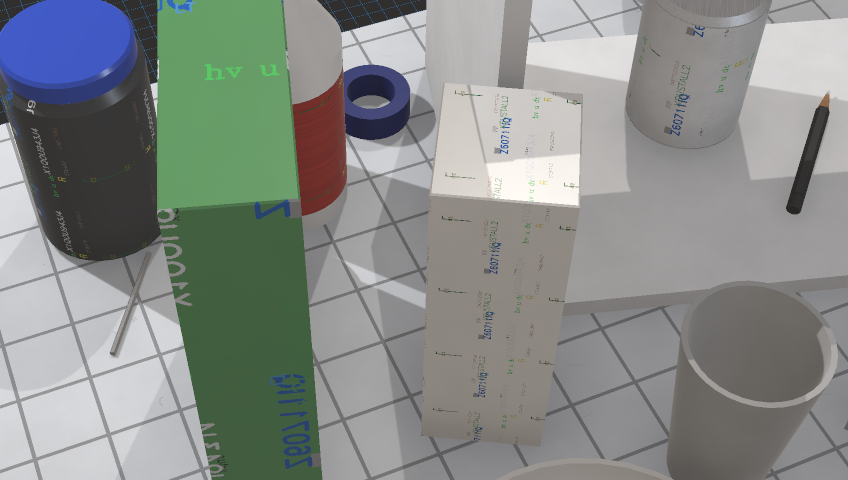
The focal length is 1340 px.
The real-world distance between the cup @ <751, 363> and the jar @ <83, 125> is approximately thirty-seven centimetres.
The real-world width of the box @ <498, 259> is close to seven centimetres.
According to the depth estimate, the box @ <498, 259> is sixty-one centimetres from the camera.
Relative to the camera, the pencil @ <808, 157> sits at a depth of eighty-four centimetres.
